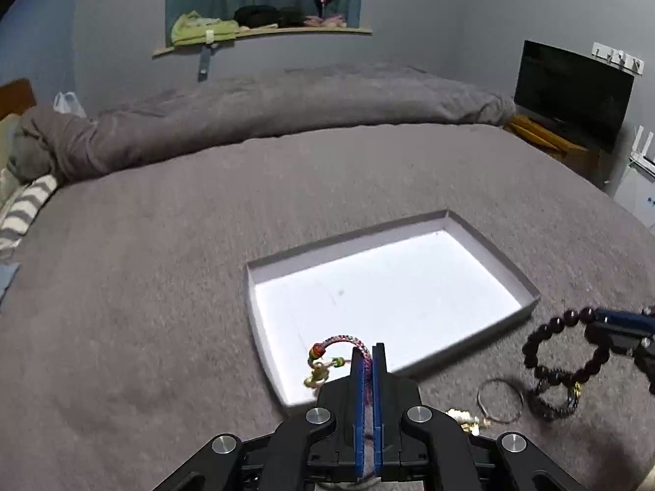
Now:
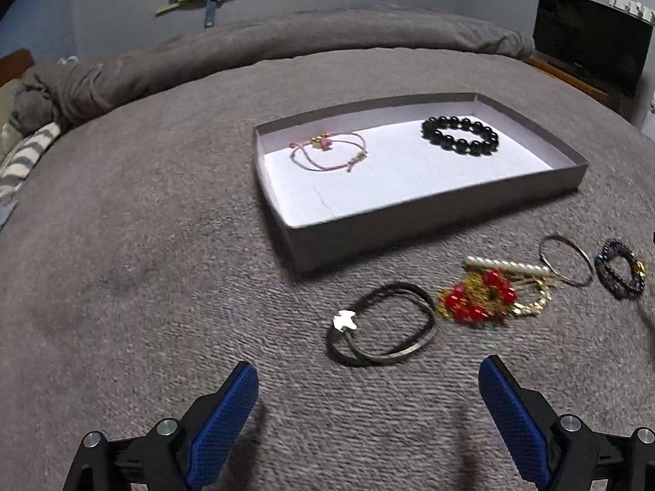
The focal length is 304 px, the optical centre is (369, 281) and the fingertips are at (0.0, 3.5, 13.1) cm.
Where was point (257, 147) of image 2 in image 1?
[248, 283]
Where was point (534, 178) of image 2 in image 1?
[484, 332]
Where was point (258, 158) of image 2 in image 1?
[250, 298]
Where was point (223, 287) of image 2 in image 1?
[236, 428]
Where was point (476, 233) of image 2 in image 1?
[427, 383]
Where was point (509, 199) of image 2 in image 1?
[458, 351]
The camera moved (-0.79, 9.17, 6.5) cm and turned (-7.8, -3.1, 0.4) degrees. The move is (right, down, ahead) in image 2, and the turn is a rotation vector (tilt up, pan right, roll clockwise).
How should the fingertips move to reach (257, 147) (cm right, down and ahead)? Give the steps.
Match in image 1: (248, 283)
Lens distortion: too large to triangulate
Depth by eye ≈ 25.1 cm
Right of the camera ≈ -10.5 cm
Down from the camera ≈ -12.6 cm
From the fingertips = (right, down, depth) − fingertips = (-10.5, -12.6, 25.1) − (0.0, 3.5, 13.1) = (-10.5, -16.1, 12.0) cm
Is that point where the fingertips would close? no
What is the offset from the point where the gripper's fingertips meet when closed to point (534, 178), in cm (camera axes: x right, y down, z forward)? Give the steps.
Match in image 1: (484, 332)
Lens distortion: too large to triangulate
Depth by eye ≈ 20.4 cm
Right of the camera ≈ 13.0 cm
Down from the camera ≈ -8.1 cm
From the fingertips = (right, down, depth) − fingertips = (13.0, -8.1, 20.4) − (0.0, 3.5, 13.1) = (13.0, -11.6, 7.3) cm
Is that point where the fingertips would close? no
